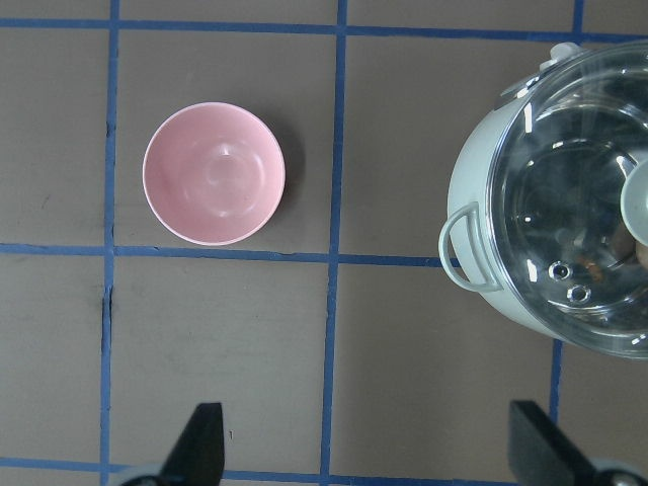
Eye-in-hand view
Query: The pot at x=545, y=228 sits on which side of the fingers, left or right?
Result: right
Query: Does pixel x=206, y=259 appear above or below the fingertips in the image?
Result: above
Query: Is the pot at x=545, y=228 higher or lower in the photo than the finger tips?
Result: higher
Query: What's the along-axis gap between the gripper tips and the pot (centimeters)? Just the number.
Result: 28.7
